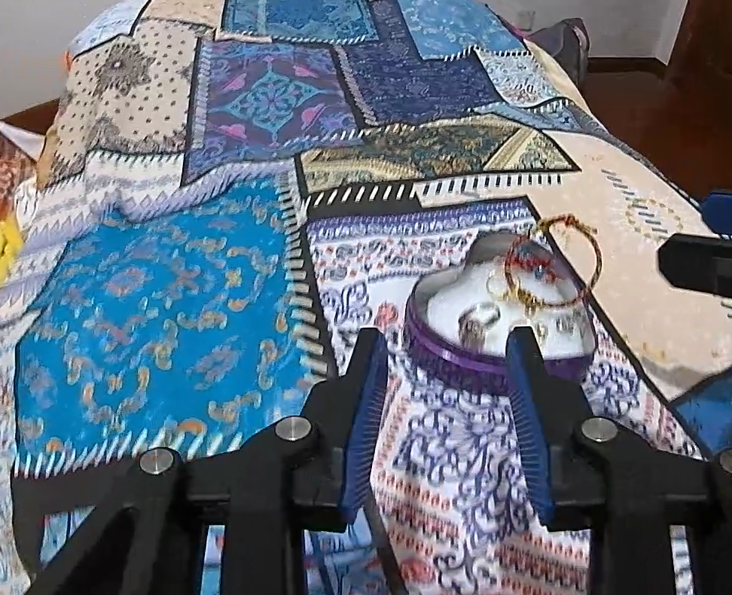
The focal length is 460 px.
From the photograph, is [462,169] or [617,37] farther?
[617,37]

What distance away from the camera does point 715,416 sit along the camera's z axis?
7.91 inches

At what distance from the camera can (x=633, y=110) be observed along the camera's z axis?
1.557 m

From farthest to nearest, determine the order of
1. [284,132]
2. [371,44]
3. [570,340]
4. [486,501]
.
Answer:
[371,44], [284,132], [570,340], [486,501]

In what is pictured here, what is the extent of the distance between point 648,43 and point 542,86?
1.771m

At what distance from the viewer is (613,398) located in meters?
0.222

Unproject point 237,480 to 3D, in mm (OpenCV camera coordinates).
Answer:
(-23, 32, 75)

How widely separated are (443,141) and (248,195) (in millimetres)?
181

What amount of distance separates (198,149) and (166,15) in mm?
293

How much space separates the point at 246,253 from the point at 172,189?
0.569ft

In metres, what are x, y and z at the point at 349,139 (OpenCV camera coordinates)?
(-0.021, -0.165, 0.469)

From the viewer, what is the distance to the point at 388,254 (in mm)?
290

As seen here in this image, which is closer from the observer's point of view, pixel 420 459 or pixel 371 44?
pixel 420 459

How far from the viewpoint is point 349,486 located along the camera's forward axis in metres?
0.079

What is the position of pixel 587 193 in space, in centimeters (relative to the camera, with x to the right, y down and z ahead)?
(18.3, -8.4, 34.6)

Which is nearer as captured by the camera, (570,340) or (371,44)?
(570,340)

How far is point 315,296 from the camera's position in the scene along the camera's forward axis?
0.916 feet

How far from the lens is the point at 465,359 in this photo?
216 mm

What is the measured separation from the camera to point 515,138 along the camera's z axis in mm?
400

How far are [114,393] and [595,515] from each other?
249mm

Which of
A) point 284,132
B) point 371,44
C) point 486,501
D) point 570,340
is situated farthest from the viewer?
point 371,44

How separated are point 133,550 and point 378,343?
79 mm

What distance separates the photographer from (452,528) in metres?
0.188
